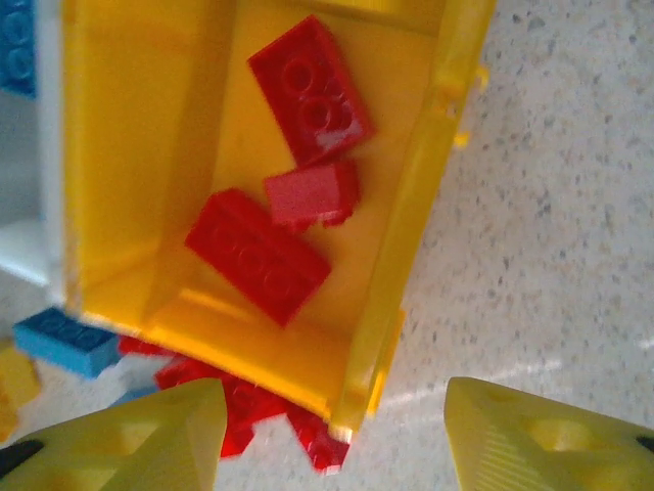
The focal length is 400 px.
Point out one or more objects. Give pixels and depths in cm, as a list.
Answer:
- blue brick (66, 343): 24.7 cm
- yellow bin (142, 142): 15.3 cm

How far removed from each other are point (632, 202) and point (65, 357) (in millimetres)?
308

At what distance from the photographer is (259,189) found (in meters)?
0.197

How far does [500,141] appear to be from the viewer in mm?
160

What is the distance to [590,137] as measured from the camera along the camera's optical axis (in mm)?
150

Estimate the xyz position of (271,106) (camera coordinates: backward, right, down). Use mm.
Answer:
(-160, -23, -57)

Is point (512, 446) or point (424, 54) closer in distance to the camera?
point (512, 446)

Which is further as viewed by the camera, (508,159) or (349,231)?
(349,231)

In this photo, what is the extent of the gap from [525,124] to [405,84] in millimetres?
50

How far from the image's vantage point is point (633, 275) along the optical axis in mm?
158

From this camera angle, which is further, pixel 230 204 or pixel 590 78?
pixel 230 204

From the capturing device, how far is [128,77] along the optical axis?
0.449 ft

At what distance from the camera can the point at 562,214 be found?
0.160 meters

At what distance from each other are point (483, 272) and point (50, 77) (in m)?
0.178

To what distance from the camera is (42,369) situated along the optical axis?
0.312 metres

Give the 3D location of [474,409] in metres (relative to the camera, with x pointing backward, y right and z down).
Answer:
(-0.075, 0.028, 0.030)

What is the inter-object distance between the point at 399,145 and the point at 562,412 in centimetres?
12.6

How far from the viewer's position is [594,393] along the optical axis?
0.176 m
